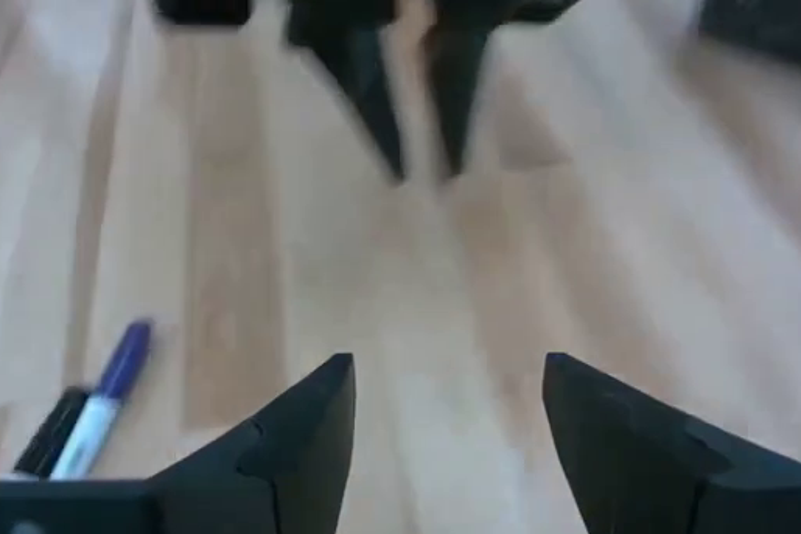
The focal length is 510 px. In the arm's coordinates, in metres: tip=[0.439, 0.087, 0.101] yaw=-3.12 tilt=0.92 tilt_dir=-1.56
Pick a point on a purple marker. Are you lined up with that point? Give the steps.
Purple marker: at (123, 371)
Spot straight below the gripper: (425, 474)
Error right in the picture: about -0.129 m
Error up in the picture: about 0.040 m
Picture right, in the arm's axes = (cos(yaw), sin(yaw)) = (cos(-3.12), sin(-3.12)) = (-1.000, -0.022)
Picture up, in the arm's axes = (-sin(yaw), cos(yaw)) = (0.022, -1.000)
Move = error right * picture right + error up * picture up = -0.129 * (-1.000, -0.022) + 0.040 * (0.022, -1.000) = (0.130, -0.037) m
New position = tip + move = (0.439, 0.087) + (0.130, -0.037) = (0.569, 0.050) m
Distance to move = sqrt(0.130^2 + (-0.037)^2) = 0.135 m
Lined up (within 0.02 m)? 0.135 >= 0.02, so no
